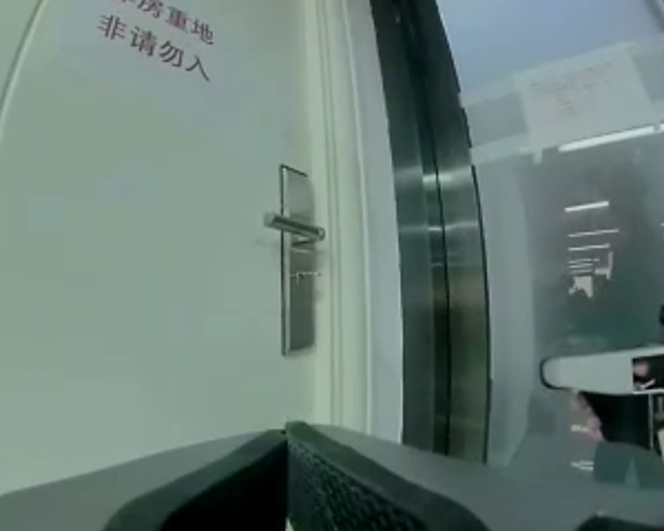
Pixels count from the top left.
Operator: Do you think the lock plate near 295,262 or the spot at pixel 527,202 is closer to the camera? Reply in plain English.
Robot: The lock plate near 295,262 is closest.
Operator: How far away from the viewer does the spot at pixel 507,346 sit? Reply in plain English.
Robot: Depth: 0.827 meters.
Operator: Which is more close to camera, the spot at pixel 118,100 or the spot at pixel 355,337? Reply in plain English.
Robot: The spot at pixel 118,100 is the nearer one.
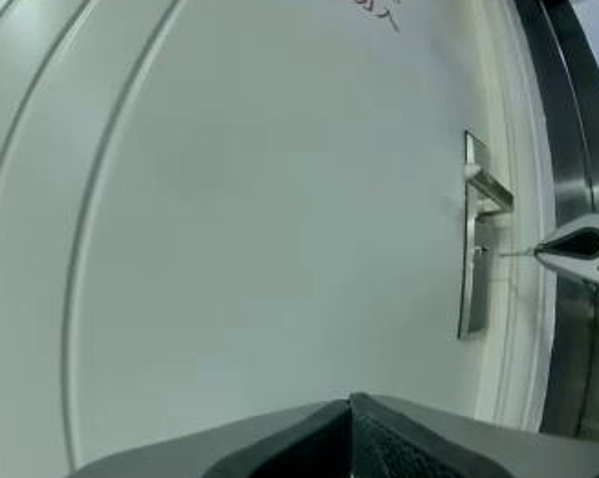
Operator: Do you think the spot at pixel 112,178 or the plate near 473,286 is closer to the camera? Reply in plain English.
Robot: The spot at pixel 112,178 is closest.
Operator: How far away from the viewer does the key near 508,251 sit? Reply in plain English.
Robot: Depth: 0.378 meters.
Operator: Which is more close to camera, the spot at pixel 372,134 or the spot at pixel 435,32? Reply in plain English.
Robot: The spot at pixel 372,134 is the nearer one.
